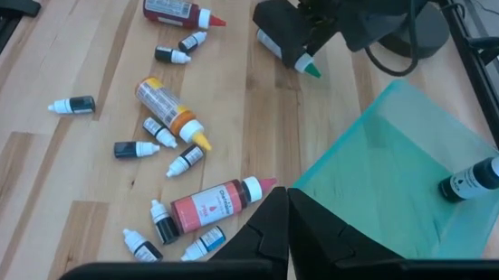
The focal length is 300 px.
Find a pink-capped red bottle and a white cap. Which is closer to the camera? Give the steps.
Pink-capped red bottle: pixel (167, 10), depth ≈ 42.7 cm
White cap: pixel (252, 182), depth ≈ 32.7 cm
Comparison: 32.7 < 42.7
Closer to the camera: white cap
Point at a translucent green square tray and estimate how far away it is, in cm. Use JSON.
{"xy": [407, 144], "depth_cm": 42.8}
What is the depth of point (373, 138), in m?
0.422
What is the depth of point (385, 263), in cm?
4.0
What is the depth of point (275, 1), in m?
0.327
